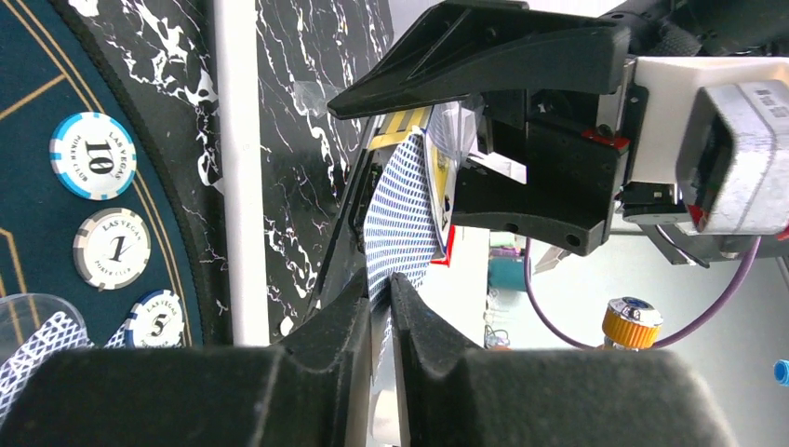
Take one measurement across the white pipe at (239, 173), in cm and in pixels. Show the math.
Physical size ~ 2.5 cm
Opposite edges: (222, 174), (261, 172)
Size in pixels = sqrt((261 - 222)**2 + (174 - 172)**2) = 39 px
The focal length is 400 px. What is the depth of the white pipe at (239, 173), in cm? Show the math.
Depth = focal length * physical size / size in pixels = 400 * 2.5 / 39 = 25.6 cm
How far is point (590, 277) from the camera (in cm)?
303.3
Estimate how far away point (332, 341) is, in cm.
7.9
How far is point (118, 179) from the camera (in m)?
0.195
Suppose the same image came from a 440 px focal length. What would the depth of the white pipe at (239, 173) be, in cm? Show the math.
Depth = focal length * physical size / size in pixels = 440 * 2.5 / 39 = 28.2 cm
